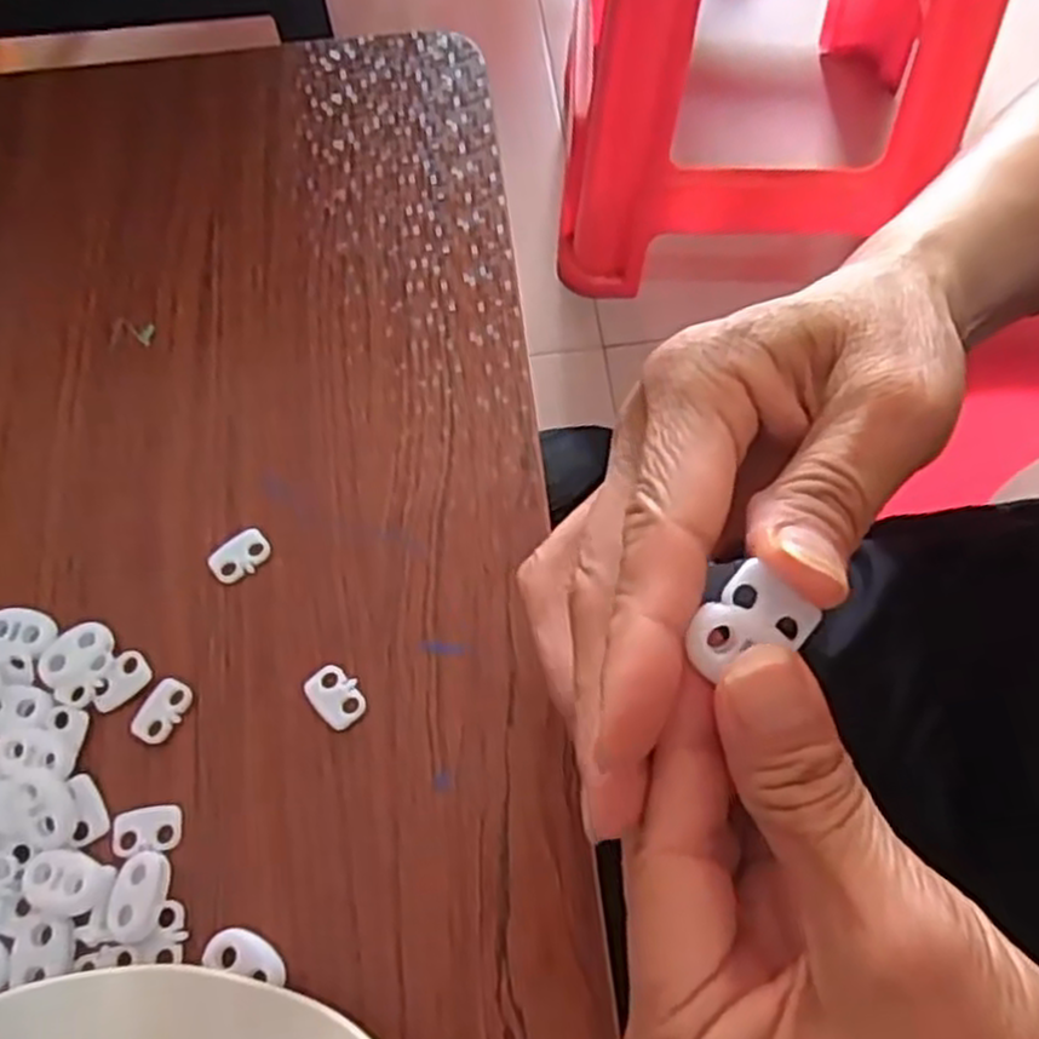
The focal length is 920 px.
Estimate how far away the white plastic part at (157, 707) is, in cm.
26.9
